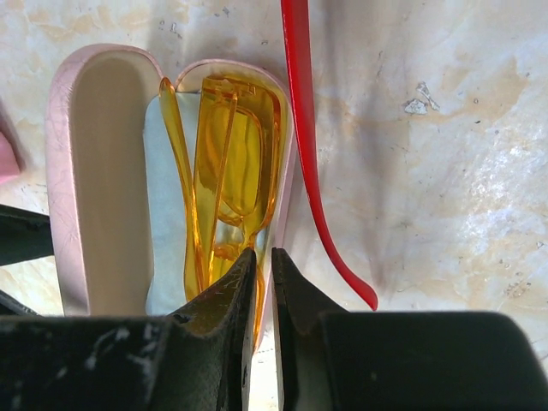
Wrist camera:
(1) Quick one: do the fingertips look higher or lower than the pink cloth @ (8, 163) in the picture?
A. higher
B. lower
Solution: B
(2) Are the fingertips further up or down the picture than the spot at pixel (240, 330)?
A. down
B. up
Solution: B
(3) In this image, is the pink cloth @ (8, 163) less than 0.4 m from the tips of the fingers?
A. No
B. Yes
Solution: B
